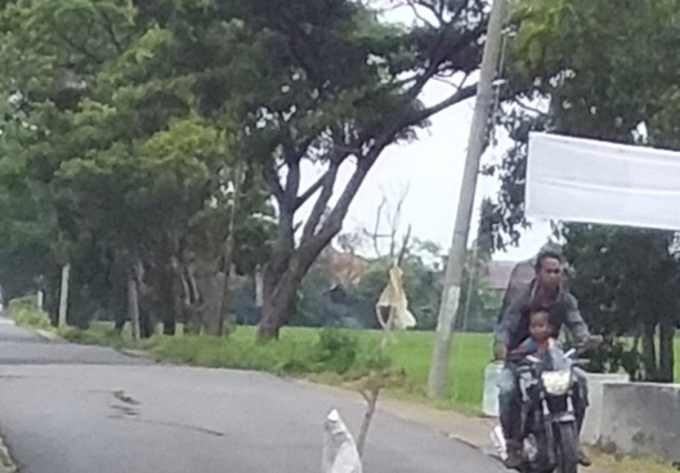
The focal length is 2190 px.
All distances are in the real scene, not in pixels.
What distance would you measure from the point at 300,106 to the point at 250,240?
528 inches

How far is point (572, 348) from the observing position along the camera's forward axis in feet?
55.2

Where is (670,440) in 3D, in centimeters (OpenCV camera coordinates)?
(310, 191, 2040)

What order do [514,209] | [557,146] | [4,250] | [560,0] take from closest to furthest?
[557,146] < [560,0] < [514,209] < [4,250]

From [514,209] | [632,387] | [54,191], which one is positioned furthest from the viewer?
[54,191]

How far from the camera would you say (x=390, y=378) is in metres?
30.6

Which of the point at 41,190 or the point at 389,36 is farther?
the point at 41,190

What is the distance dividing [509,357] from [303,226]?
92.1 ft

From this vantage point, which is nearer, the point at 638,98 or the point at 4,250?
the point at 638,98

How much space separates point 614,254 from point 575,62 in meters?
3.07

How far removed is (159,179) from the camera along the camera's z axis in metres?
47.8

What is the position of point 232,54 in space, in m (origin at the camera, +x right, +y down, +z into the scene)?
(-2.02, -3.43, 41.43)

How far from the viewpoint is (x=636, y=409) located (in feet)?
67.2

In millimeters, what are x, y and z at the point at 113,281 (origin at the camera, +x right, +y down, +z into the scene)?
(-6890, 1375, 67380)

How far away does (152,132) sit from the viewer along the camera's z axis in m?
47.4

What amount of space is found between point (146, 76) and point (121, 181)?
4.06 m

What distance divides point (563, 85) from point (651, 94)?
2726 millimetres

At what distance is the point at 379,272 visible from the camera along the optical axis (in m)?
70.1

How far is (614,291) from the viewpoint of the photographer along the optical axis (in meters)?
34.2

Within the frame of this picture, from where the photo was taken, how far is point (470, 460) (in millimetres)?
19030

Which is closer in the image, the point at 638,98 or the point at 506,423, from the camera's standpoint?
the point at 506,423

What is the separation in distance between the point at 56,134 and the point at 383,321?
12.4m

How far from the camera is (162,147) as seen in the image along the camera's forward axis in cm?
4618
